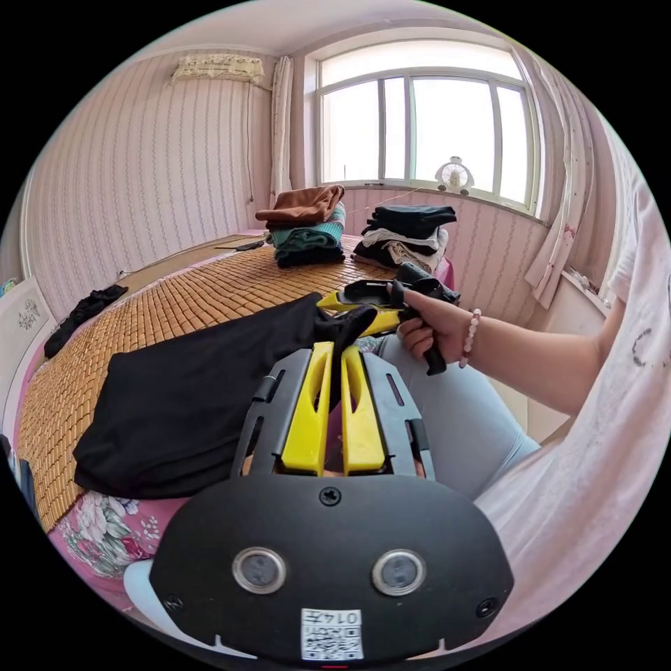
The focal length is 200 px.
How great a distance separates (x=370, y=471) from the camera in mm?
60

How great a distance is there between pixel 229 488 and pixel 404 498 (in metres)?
0.052

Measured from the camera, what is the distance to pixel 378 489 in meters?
0.047

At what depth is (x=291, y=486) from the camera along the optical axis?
0.047 metres

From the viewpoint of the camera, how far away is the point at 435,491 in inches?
1.77

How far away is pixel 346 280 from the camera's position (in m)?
0.684

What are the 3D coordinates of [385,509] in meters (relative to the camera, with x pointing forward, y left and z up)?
(0.042, -0.013, -0.046)

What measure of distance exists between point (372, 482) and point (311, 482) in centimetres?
1.8

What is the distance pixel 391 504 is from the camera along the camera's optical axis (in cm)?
4.3

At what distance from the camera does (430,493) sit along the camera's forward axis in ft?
0.146

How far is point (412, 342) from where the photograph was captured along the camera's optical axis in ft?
0.820

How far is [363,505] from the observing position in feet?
0.141

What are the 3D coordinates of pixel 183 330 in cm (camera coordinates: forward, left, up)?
(46.1, 44.5, 3.1)

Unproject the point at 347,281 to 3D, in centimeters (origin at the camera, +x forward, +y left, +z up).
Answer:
(67.8, -3.0, 21.5)
